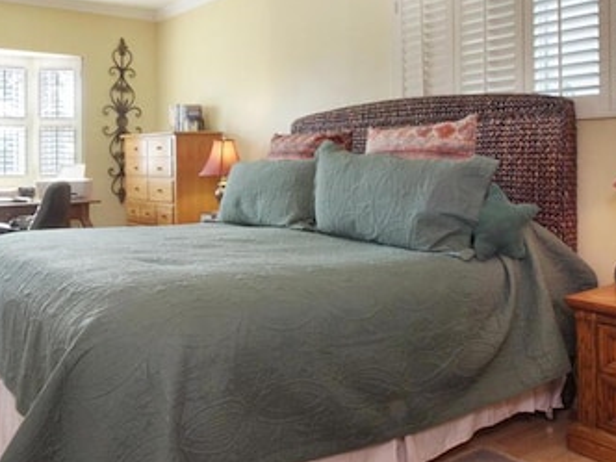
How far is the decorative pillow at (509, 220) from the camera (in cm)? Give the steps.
Endpoints: (498, 184), (478, 259)
Physical span ≈ 29.5 cm
Span in the image = √((498 − 478)² + (259 − 184)²) = 78 px
Focal length ≈ 630 px
Distance from the camera = focal length × physical span ÷ span in the image = 630 × 29.5 ÷ 78 = 238.3 cm
